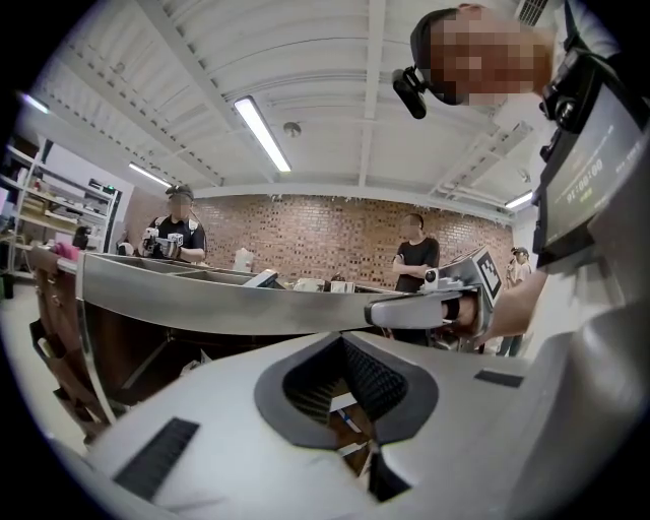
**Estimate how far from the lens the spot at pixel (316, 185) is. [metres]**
roughly 2.349 metres

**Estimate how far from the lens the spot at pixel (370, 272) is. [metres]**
roughly 2.176 metres

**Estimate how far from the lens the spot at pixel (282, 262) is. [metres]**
roughly 2.249 metres

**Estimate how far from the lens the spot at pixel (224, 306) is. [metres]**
roughly 0.194 metres

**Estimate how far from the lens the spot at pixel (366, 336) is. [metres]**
roughly 0.101 metres

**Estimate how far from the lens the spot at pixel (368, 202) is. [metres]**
roughly 2.290 metres

